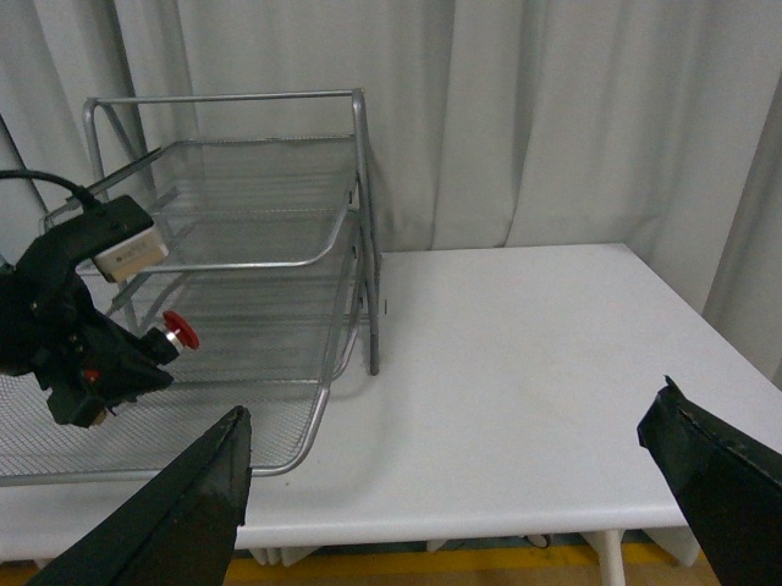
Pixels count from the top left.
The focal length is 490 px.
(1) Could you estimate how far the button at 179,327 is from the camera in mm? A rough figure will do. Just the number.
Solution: 362
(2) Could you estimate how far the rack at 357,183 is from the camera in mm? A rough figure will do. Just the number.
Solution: 460
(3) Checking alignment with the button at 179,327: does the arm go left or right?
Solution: left
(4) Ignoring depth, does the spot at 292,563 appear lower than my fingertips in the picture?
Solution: yes
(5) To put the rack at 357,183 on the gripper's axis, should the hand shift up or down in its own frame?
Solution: down
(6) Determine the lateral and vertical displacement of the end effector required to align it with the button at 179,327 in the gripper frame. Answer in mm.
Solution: 168 left and 130 down
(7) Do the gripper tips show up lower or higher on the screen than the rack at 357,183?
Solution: lower
